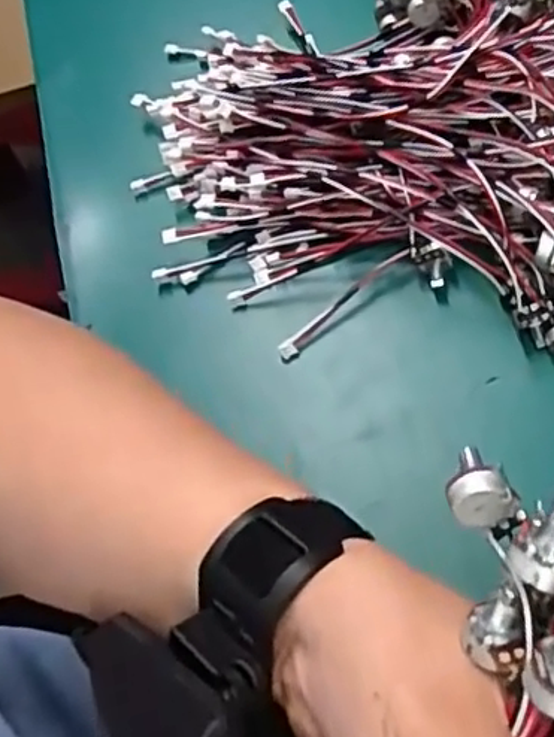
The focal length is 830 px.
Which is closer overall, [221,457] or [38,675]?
[221,457]

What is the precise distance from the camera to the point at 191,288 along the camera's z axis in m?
0.421

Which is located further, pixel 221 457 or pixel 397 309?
pixel 397 309

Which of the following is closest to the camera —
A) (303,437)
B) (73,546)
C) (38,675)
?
(73,546)

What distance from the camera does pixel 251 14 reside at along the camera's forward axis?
0.498 meters

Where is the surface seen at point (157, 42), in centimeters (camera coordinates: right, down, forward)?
(-6.9, -19.3, 48.8)

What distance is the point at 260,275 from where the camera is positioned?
1.344ft

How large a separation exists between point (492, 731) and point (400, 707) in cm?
2.3

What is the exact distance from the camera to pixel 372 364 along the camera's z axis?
0.380 meters

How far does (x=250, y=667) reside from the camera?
10.24 inches

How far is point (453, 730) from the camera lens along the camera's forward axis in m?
0.207

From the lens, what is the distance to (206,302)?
0.420 meters

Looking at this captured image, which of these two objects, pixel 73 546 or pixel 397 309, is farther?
pixel 397 309

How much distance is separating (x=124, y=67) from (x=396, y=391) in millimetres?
258

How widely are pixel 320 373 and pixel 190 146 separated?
0.129m

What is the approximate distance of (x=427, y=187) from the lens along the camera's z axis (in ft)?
1.223

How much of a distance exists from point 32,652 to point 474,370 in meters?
0.297

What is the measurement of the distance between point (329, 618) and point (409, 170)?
0.696 feet

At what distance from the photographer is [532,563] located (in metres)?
0.200

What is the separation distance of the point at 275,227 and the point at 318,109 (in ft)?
0.201

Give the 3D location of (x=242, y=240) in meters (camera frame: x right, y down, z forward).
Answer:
(-0.015, -0.064, 0.414)

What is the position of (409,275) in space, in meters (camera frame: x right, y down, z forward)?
(0.065, -0.046, 0.396)

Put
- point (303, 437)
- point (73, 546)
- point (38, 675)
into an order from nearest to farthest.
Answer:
point (73, 546) < point (303, 437) < point (38, 675)
